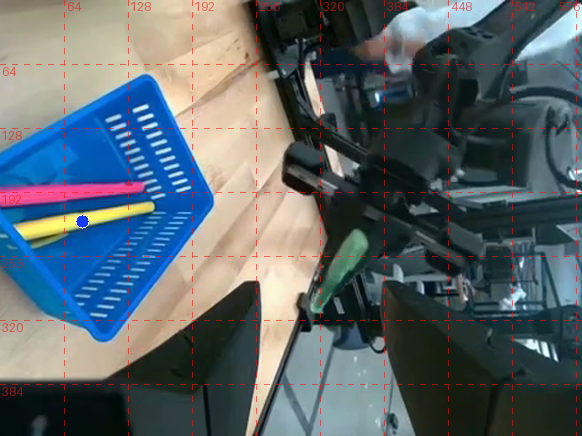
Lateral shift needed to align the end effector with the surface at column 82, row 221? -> Approximately 151 mm to the left.
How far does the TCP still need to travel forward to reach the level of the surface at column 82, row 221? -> 168 mm from the fingertips.
